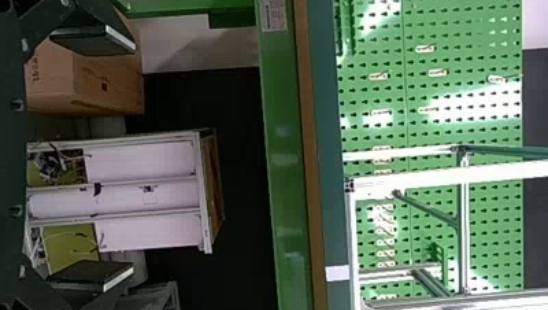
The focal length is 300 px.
farther item, pixel (171, 39) vs the cardboard box @ (86, 78):
pixel (171, 39)
pixel (171, 39)–the cardboard box @ (86, 78) distance (meters):
0.6
pixel (537, 44) z distance from camera (meters):
1.3
depth of pixel (330, 301) (meters):
0.4
pixel (503, 269) range from camera (meters):
1.3
estimated depth of pixel (111, 151) (meters):
0.8
pixel (169, 272) depth (meters):
1.3
pixel (219, 266) camera depth (meters):
1.3
